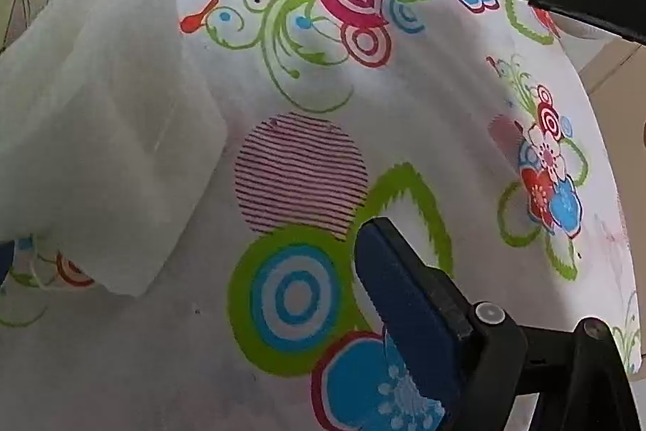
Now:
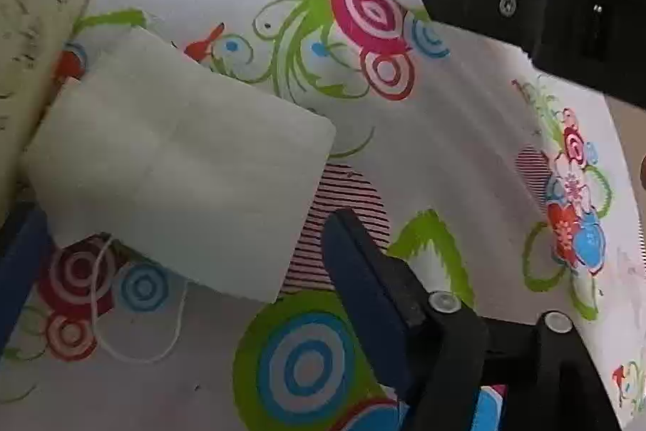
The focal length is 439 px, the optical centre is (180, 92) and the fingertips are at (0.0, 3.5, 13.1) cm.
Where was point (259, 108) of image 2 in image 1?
[248, 70]
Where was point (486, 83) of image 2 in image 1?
[460, 56]
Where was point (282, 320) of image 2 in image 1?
[273, 250]
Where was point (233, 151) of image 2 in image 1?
[225, 106]
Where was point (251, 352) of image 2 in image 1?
[245, 278]
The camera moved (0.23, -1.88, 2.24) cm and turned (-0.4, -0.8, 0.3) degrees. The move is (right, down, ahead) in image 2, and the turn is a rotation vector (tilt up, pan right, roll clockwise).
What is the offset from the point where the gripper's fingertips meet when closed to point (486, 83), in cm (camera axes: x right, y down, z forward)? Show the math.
In image 1: (460, 56)
Lens distortion: too large to triangulate
Depth by eye ≈ 20.3 cm
Right of the camera ≈ 17.2 cm
Down from the camera ≈ -0.5 cm
Offset = (right, down, depth) - fingertips = (17.2, -0.5, 20.3) - (0.0, 3.5, 13.1) = (17.2, -4.0, 7.2) cm
If I closed now, would that point be between the fingertips? no
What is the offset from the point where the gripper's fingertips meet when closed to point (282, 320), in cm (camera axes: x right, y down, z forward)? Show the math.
In image 1: (273, 250)
Lens distortion: too large to triangulate
Depth by eye ≈ 13.0 cm
Right of the camera ≈ 3.4 cm
Down from the camera ≈ 7.6 cm
Offset = (right, down, depth) - fingertips = (3.4, 7.6, 13.0) - (0.0, 3.5, 13.1) = (3.4, 4.1, -0.1) cm
If I closed now, would that point be between the fingertips? no
